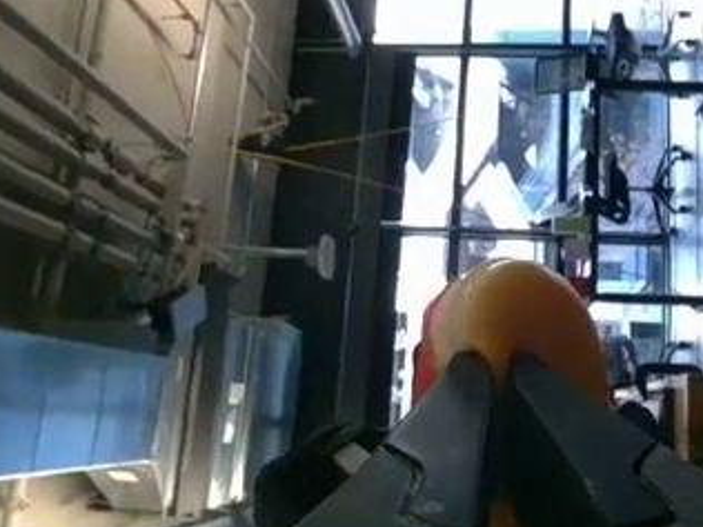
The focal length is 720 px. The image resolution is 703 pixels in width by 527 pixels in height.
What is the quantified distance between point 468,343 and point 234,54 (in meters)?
4.80

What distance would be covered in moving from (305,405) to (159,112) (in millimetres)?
1915

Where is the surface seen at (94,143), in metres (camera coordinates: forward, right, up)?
(3.419, -1.141, 0.541)

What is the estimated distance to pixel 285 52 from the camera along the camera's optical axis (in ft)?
17.11

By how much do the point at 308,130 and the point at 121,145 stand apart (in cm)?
153.4

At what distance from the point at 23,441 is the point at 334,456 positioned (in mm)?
2256

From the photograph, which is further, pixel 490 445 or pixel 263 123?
pixel 263 123

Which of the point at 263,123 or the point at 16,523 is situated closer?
the point at 16,523

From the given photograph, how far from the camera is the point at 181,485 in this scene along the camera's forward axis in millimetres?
3513

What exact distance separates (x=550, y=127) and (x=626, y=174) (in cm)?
56.4

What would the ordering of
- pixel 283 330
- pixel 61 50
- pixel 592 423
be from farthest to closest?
1. pixel 283 330
2. pixel 61 50
3. pixel 592 423

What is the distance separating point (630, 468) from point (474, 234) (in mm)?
4506

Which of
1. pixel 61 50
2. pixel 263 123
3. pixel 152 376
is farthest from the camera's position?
pixel 263 123

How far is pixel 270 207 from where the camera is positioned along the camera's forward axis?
4920mm

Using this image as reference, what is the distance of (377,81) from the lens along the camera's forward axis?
16.089 feet

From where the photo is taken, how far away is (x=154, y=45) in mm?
3957

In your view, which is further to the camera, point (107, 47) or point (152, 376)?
point (107, 47)

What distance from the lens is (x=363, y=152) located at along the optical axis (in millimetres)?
4827

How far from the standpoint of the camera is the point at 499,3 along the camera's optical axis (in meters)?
4.76

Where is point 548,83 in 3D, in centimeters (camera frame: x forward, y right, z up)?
(456.5, 127.9, 116.7)

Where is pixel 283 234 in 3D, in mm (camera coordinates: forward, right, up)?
(4889, -430, 191)

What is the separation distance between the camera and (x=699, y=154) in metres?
4.39

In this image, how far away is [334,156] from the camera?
487.5 cm
